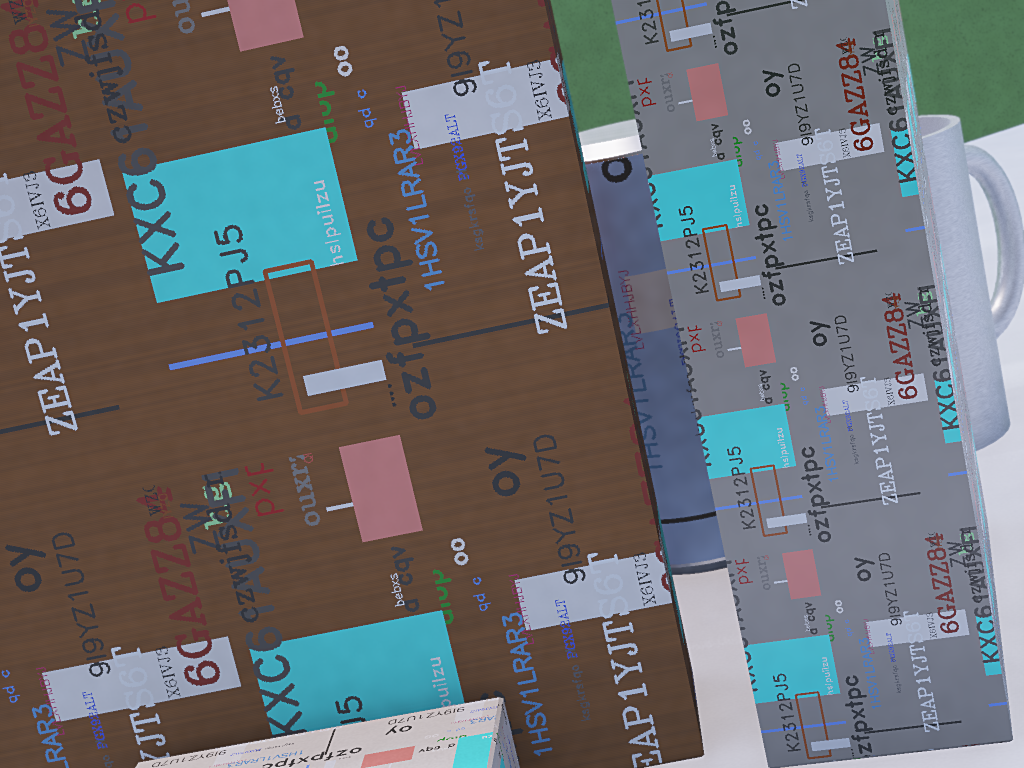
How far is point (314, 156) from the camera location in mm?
427

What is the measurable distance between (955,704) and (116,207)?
21.9 cm

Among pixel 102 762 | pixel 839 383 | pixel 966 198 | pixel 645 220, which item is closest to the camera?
pixel 839 383

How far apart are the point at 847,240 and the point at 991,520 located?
19.3 centimetres

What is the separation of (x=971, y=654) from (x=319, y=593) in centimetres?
15.0

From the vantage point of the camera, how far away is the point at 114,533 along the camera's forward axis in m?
0.450

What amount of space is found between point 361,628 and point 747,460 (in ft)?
0.331

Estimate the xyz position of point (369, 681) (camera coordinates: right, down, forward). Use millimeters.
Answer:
(-34, 71, 456)

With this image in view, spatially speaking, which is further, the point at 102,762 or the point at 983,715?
the point at 102,762

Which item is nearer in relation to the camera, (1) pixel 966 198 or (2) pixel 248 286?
(2) pixel 248 286

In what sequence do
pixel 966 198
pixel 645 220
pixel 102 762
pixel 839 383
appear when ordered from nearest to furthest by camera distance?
pixel 839 383
pixel 102 762
pixel 645 220
pixel 966 198

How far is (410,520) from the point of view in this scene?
1.465ft

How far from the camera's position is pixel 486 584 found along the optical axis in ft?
1.474

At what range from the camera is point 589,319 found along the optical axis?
434 mm

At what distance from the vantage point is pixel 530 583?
1.473ft

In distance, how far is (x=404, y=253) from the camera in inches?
16.99

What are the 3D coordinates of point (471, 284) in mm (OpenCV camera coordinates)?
(-9, -22, 433)

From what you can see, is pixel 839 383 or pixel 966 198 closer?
pixel 839 383

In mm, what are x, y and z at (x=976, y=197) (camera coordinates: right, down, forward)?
(261, -105, 1080)

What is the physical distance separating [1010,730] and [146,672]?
0.201 meters

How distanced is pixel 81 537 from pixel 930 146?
30.9 cm

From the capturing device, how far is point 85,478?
0.447 meters

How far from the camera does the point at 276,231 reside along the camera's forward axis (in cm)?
43.2
